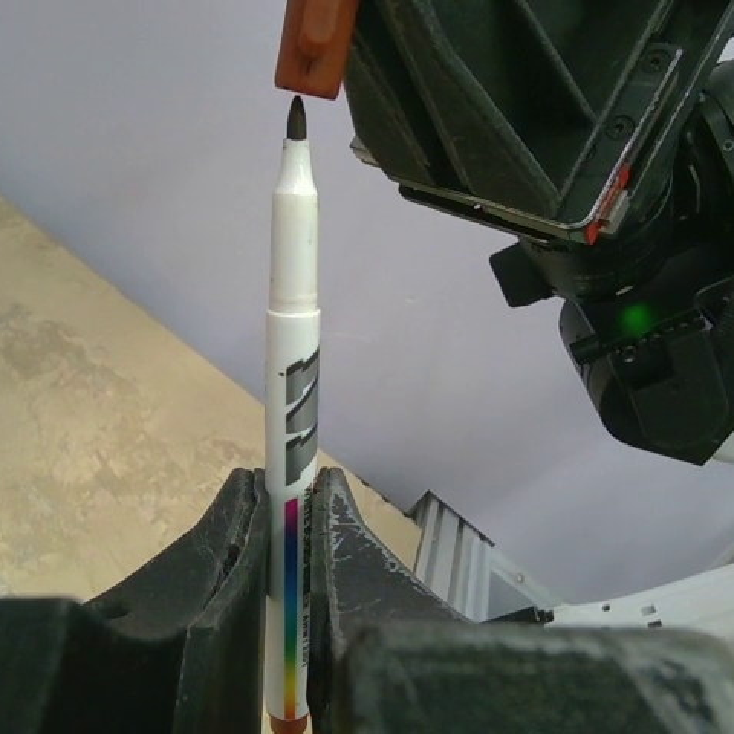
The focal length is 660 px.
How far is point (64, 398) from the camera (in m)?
0.546
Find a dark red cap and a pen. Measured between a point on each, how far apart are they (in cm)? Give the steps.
Dark red cap: at (315, 46), depth ≈ 10.2 cm
Pen: at (294, 352), depth ≈ 11.7 cm
Difference across the image ≈ 4.7 cm
Depth difference = 11.7 - 10.2 = 1.5 cm
Straight-line distance = √(difference across the image² + depth difference²) = √(4.7² + 1.5²) = 4.9 cm
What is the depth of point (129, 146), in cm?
67.3
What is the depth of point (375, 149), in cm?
16.2
